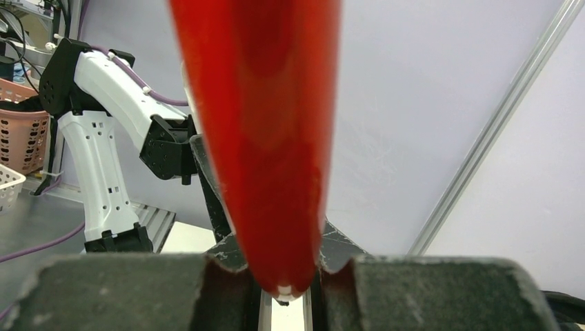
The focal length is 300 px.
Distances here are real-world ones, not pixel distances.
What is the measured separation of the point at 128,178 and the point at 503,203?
36.82 inches

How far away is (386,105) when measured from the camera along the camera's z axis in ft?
2.47

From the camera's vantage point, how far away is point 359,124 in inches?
30.12

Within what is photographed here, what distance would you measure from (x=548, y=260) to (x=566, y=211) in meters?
0.10

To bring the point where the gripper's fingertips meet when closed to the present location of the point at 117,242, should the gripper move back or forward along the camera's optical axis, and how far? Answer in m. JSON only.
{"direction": "forward", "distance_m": 0.296}

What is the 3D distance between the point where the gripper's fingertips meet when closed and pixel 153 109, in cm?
28.4

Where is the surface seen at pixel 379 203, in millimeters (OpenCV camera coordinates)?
(256, 106, 861)

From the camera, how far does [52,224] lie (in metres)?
0.61

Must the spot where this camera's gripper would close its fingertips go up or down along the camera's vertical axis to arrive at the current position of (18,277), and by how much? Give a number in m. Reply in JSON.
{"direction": "down", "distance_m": 0.168}

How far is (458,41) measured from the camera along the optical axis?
2.324 ft

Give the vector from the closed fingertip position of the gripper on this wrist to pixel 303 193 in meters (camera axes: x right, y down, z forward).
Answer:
(0.004, -0.012, -0.092)

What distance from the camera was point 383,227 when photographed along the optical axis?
2.934 ft

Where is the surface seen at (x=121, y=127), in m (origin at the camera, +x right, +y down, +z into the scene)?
(-0.405, -0.094, 0.709)

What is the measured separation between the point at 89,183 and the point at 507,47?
3.062 ft

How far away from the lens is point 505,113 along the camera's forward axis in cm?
76.7

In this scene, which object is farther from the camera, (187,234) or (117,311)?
(187,234)

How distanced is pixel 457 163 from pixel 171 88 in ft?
2.55

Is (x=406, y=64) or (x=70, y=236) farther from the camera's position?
(x=406, y=64)

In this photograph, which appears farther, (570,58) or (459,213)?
(459,213)

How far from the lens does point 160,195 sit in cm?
78.5

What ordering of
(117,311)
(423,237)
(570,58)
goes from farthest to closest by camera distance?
(423,237)
(570,58)
(117,311)

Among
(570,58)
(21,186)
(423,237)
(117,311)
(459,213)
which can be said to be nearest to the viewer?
(117,311)

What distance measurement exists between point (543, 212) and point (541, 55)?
0.38 m

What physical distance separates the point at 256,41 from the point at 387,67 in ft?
2.46

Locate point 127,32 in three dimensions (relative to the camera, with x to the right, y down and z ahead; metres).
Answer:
(-0.351, -0.288, 0.634)

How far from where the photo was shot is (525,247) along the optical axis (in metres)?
0.64

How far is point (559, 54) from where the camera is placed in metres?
0.70
